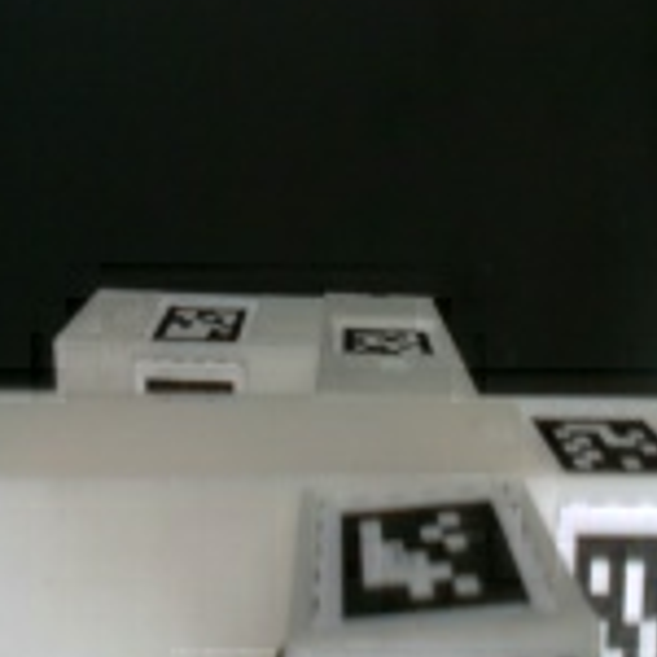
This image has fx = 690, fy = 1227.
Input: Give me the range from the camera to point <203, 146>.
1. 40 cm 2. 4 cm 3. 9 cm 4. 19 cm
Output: 4
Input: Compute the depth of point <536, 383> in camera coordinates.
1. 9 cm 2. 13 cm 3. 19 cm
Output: 3
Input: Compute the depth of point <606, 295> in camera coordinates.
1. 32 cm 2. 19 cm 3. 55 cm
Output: 2
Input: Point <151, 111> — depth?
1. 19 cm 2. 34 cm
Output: 1
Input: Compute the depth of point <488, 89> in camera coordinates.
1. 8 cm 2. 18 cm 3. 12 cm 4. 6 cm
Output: 2
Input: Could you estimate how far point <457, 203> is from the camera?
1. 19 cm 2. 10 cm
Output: 1
